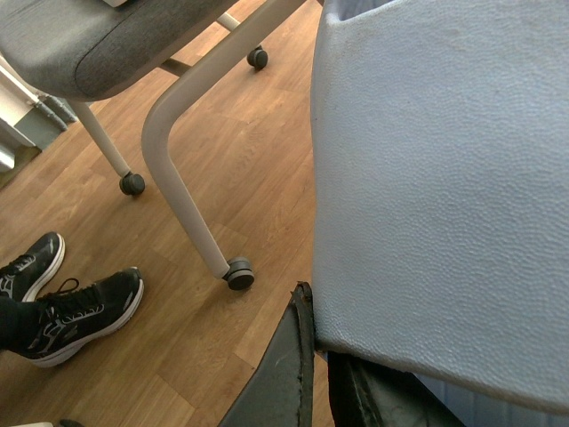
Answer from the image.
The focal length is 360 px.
To look directly at the carried slide, should a person facing the camera head-on turn left or right?
=> left
Which side of centre would the carried slide appear on in a copy of this photo wrongly mirrored left-to-right once, left or right?
=> left
